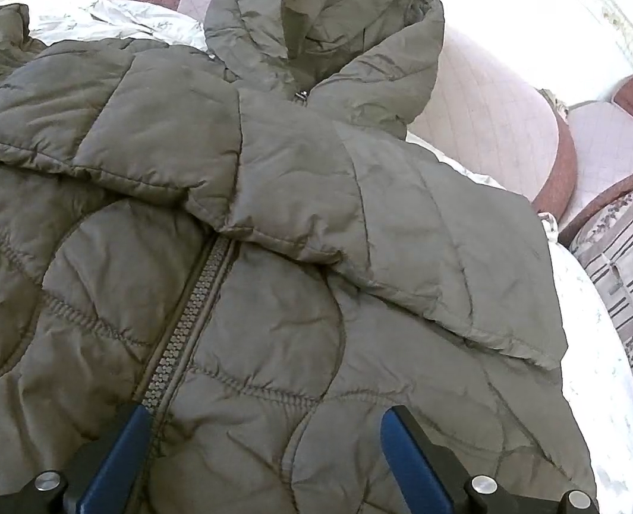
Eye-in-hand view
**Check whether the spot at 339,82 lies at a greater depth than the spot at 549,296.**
yes

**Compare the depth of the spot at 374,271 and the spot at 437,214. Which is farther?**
Between the spot at 374,271 and the spot at 437,214, the more distant from the lens is the spot at 437,214.

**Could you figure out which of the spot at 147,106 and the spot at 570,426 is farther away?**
When the spot at 147,106 and the spot at 570,426 are compared by camera distance, the farther is the spot at 570,426.

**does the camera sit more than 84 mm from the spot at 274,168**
yes

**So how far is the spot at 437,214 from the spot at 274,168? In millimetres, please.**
A straight line from the spot at 437,214 to the spot at 274,168 would be 116 mm long.

